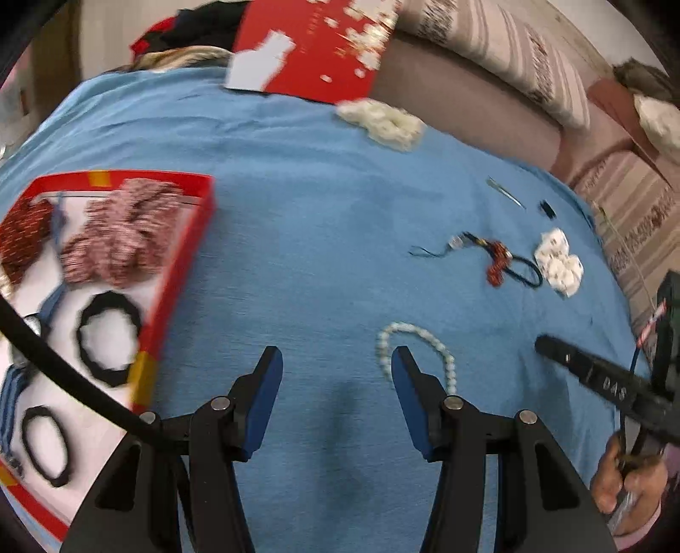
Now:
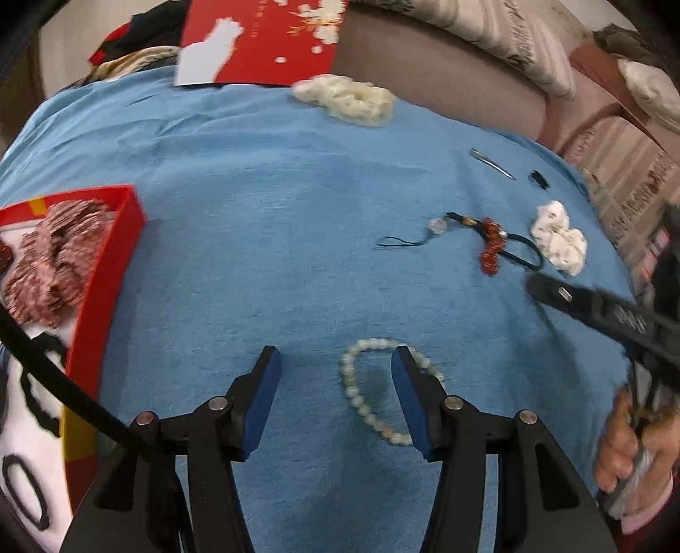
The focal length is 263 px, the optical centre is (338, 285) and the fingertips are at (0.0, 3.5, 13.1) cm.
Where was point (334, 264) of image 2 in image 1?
[372, 264]
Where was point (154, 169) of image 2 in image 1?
[217, 165]
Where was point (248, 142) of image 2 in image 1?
[302, 154]
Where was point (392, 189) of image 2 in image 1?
[419, 208]
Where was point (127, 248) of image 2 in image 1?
[201, 230]
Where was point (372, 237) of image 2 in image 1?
[401, 246]
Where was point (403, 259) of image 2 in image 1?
[426, 267]
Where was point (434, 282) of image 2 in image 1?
[450, 288]
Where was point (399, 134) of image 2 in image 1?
[427, 160]
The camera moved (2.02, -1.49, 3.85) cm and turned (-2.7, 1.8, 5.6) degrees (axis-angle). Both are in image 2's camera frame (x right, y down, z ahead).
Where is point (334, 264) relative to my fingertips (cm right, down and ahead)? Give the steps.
In image 1: (372, 264)
Lens distortion: small
Corrected for the turn = (372, 264) rotated by (2.7, -1.8, -5.6) degrees = (361, 249)
Shift in x = 361 - 334 = 27 px
Pixels from centre = 361 - 338 = 23 px
Depth = (focal length * move right - pixels from centre * move ahead) / shift = (263 * 2.02 - 23 * 3.85) / 27 = (531.26 - 88.55) / 27 = 442.71 / 27 = 16.4 cm
Right of the camera = (x - centre x) * depth / focal length = (334 - 338) * 16.4 / 263 = -0.2 cm
Down from the camera = (y - centre y) * depth / focal length = (264 - 285) * 16.4 / 263 = -1.3 cm
Offset = (right, down, depth) - fingertips = (-0.2, -1.3, 16.4) - (0.0, 3.5, 13.1) = (-0.2, -4.8, 3.3) cm
Would the fingertips close on that exact spot? no
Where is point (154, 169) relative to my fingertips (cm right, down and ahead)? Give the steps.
In image 1: (217, 165)
Lens distortion: too large to triangulate
Estimated depth ~ 16.3 cm
Right of the camera ~ -15.3 cm
Down from the camera ~ -9.6 cm
Offset = (right, down, depth) - fingertips = (-15.3, -9.6, 16.3) - (0.0, 3.5, 13.1) = (-15.3, -13.1, 3.2) cm
Would the fingertips close on that exact spot? no
